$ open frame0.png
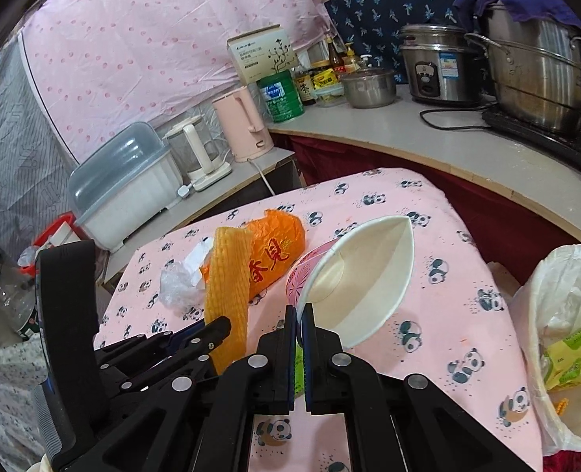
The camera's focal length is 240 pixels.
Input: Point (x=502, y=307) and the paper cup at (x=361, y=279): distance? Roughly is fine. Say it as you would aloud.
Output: One hundred sixty-nine millimetres.
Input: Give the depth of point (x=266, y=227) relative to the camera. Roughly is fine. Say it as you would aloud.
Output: Two hundred ninety-two millimetres.
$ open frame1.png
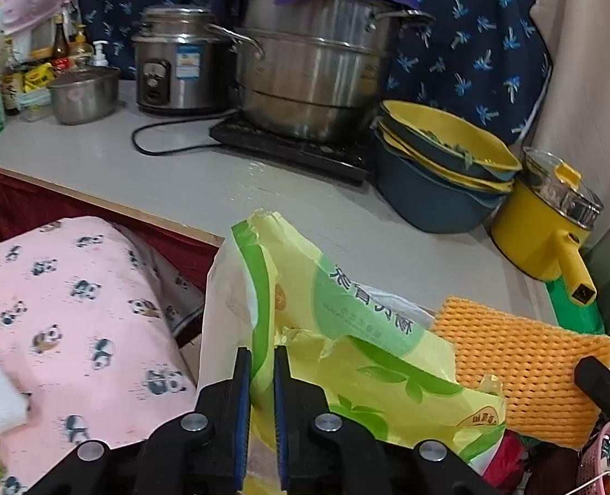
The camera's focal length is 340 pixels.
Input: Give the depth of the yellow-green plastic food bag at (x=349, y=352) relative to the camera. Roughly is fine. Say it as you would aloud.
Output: One hundred thirty millimetres.
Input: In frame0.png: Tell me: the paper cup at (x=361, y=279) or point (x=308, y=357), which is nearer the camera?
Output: Point (x=308, y=357).
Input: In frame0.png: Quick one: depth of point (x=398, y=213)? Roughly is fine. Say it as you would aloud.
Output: Three hundred twenty millimetres.
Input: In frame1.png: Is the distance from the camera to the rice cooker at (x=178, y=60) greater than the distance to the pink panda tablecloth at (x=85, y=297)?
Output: Yes.
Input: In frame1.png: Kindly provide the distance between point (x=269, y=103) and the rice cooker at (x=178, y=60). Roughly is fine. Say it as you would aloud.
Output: Two hundred sixty-one millimetres.
